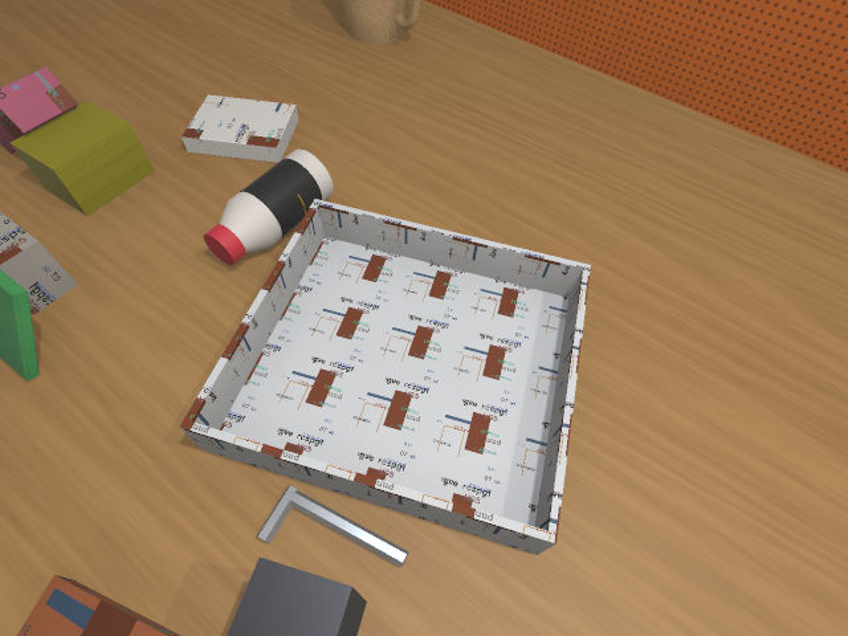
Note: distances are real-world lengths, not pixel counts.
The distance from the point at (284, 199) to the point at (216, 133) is 5 inches.
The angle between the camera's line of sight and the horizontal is 57 deg.
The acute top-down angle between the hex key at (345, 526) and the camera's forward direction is 68 deg.
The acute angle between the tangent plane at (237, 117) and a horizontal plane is 0 deg.
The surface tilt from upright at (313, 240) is 1 deg.
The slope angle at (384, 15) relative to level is 84 deg.
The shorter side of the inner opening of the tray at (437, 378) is 7 inches.
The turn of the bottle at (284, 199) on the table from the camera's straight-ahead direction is 30 deg.
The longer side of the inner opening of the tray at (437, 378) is 8 inches.
